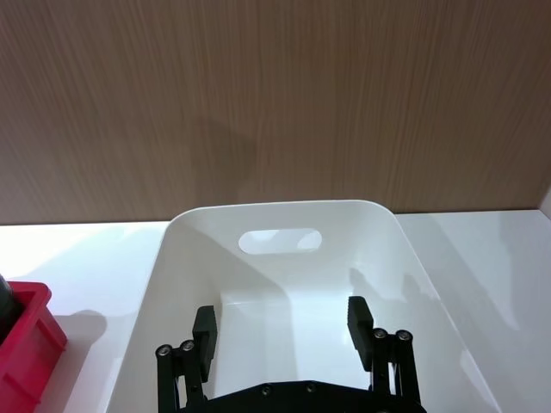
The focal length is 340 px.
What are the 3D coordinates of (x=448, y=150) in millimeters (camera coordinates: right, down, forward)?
(215, -70, 414)

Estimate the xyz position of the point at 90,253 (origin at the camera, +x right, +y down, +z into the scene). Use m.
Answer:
(-0.237, 0.060, 0.437)

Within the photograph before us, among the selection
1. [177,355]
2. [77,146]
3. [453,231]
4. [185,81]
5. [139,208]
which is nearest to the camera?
[177,355]

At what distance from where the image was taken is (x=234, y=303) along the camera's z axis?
1.178ft

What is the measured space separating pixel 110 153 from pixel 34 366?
0.791ft

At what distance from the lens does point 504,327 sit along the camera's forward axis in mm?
332

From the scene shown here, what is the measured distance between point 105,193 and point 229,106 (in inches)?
8.42

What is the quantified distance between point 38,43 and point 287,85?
25.6 cm

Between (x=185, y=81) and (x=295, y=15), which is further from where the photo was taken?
(x=185, y=81)

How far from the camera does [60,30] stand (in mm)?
332

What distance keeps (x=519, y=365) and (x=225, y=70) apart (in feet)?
1.31

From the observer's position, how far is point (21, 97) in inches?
14.69

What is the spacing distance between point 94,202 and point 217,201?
0.557 feet

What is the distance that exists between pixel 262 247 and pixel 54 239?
1.036 feet

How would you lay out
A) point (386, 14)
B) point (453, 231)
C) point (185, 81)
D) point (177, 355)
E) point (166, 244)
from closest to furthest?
point (177, 355) → point (166, 244) → point (386, 14) → point (185, 81) → point (453, 231)

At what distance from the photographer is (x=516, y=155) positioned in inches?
16.48

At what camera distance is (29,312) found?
0.901 feet

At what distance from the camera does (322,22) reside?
32.8 centimetres

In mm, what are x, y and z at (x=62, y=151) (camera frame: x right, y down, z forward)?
(-260, -69, 414)

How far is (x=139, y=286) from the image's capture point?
0.39 meters

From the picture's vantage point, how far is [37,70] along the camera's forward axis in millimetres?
355

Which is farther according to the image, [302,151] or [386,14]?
[302,151]

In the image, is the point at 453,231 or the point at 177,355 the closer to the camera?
the point at 177,355
